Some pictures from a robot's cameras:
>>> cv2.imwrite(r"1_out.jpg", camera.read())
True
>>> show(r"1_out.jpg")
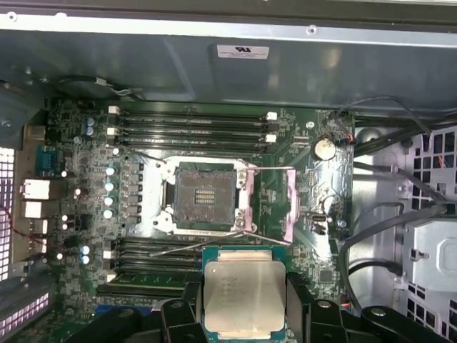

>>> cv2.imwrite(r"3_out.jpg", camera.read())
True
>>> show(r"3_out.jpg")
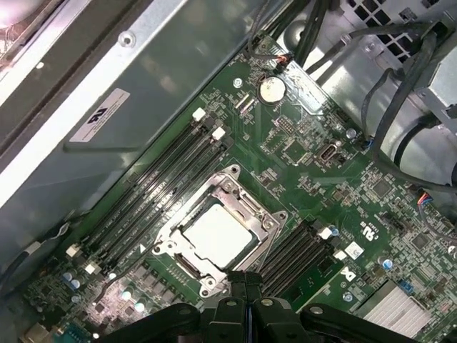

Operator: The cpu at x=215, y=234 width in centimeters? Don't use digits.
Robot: four centimetres
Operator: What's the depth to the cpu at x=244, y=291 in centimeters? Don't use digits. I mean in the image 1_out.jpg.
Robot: fourteen centimetres
